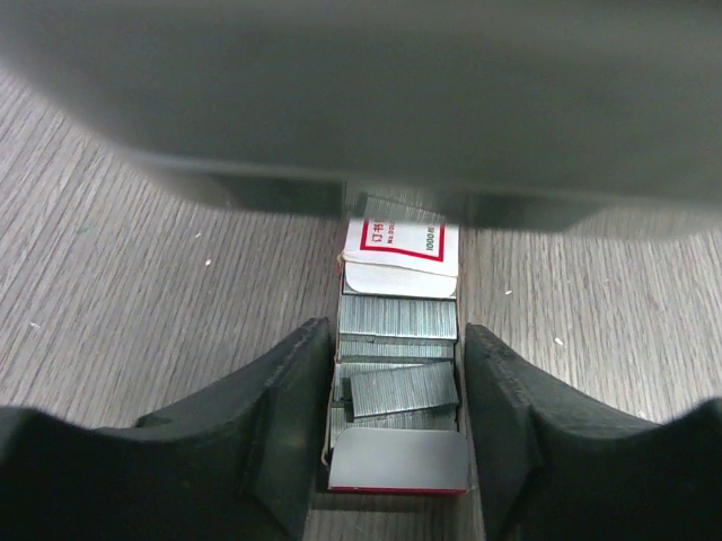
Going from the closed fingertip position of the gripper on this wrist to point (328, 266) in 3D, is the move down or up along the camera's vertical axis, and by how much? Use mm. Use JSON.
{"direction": "up", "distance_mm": 20}

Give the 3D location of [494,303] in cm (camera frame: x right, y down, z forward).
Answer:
(4.6, 1.1, 16.3)

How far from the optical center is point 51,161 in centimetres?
18.2

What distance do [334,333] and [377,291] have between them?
20mm

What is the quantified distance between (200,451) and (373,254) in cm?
9.9

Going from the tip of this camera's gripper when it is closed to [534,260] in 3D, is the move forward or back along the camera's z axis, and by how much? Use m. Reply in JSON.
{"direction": "forward", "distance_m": 0.025}

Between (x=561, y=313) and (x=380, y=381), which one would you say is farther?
(x=561, y=313)

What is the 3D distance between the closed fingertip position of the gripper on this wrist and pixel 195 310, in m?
0.062

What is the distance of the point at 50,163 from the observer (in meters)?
0.181

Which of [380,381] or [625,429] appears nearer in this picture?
[625,429]

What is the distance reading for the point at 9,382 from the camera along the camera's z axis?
0.465ft

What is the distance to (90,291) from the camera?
157 mm

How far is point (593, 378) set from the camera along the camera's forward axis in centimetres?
15.2

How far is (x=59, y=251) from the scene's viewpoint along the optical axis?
6.43 inches

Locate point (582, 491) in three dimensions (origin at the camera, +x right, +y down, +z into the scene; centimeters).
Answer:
(2.5, 2.5, 5.2)

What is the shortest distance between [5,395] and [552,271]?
0.566 feet

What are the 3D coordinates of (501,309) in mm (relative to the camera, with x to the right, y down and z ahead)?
(48, 13, 163)

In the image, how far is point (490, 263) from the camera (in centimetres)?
17.2

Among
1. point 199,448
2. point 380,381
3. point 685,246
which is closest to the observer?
point 199,448

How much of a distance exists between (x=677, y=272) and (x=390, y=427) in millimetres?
129

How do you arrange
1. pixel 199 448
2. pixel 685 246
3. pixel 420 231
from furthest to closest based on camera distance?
pixel 685 246 → pixel 420 231 → pixel 199 448

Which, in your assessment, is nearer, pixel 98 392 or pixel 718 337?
pixel 98 392

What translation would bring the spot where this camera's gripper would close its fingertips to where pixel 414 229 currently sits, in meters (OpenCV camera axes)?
(0.006, -0.032, 0.005)

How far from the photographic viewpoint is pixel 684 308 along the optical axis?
0.167 m

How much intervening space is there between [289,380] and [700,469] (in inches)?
2.95

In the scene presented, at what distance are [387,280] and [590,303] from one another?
0.076 metres

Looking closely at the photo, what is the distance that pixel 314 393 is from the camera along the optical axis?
124mm
